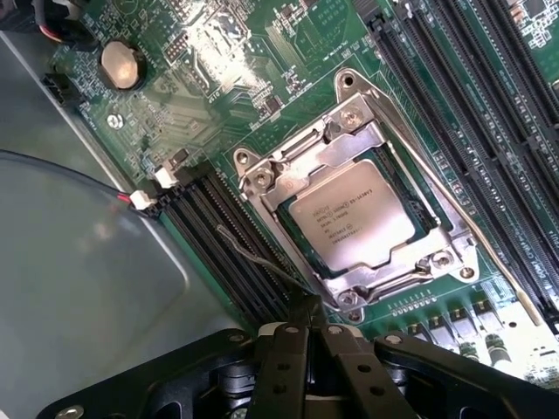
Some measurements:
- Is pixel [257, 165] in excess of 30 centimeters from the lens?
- No.
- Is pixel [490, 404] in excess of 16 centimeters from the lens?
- No.
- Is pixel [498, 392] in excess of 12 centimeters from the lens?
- No.
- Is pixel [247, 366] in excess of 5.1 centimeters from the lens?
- Yes.
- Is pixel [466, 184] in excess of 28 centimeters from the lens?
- No.
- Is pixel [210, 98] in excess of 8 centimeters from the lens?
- Yes.
